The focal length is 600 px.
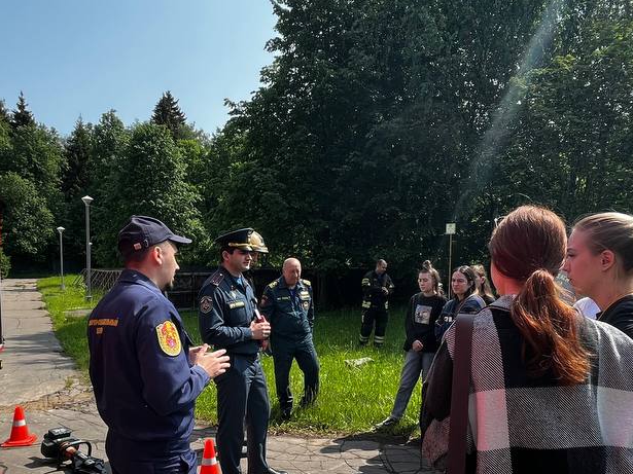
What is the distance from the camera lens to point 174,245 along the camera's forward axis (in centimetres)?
280

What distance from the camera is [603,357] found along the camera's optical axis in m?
1.66

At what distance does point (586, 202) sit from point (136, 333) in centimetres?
1807

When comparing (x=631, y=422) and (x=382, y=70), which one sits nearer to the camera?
(x=631, y=422)

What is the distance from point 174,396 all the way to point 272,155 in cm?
2113

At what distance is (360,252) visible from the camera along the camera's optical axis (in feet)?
72.4

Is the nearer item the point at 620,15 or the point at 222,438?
the point at 222,438

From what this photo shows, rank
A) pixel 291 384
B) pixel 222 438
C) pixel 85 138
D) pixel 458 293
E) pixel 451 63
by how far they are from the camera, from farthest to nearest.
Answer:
pixel 85 138, pixel 451 63, pixel 291 384, pixel 458 293, pixel 222 438

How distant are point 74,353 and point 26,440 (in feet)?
22.5

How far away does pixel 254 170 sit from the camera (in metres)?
22.3

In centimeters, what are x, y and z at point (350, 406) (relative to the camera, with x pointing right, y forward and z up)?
(41, 705, -208)

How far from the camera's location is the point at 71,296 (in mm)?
28500

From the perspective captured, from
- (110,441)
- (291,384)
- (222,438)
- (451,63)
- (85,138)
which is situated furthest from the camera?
(85,138)

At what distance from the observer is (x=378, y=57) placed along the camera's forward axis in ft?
71.7

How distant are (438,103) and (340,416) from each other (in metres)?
15.5

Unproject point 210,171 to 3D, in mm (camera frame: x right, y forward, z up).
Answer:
(-5112, 29213, 2994)

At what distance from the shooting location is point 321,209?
2255 centimetres

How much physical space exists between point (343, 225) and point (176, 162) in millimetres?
13549

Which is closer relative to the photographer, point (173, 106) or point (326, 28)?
point (326, 28)

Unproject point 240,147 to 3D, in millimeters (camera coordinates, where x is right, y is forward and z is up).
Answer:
(-3257, 25973, 3642)

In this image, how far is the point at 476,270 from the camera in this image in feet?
22.1

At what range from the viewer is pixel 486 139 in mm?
19940

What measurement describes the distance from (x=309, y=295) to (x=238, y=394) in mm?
2337
